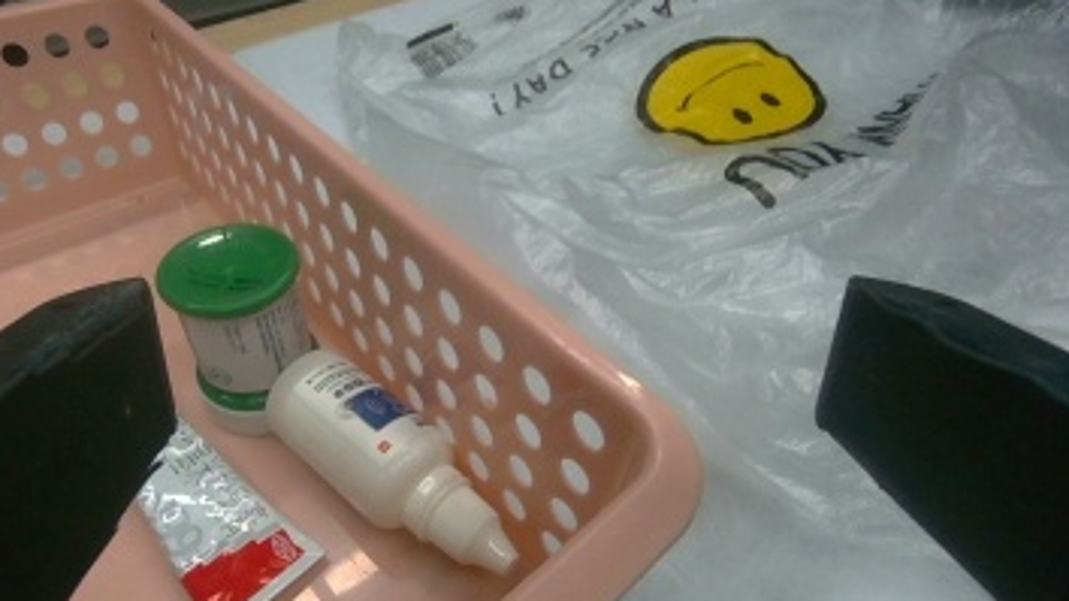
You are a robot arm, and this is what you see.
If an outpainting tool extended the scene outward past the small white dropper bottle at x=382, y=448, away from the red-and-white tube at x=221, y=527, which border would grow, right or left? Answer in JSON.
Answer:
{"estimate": "right"}
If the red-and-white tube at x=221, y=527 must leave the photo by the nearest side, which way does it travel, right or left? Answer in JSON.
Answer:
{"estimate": "left"}
